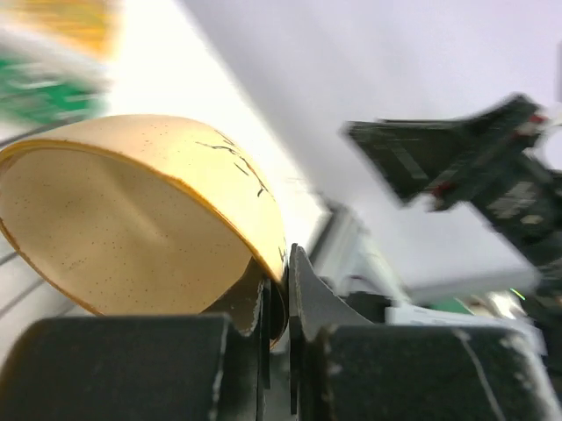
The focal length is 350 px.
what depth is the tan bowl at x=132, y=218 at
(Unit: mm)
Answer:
163mm
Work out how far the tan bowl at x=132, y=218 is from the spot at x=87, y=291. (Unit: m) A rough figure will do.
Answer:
0.04m
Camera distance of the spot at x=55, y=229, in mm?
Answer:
148mm
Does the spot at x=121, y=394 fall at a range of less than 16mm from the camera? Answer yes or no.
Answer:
no
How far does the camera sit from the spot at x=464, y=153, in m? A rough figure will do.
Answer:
0.23m
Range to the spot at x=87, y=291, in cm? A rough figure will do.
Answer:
16cm
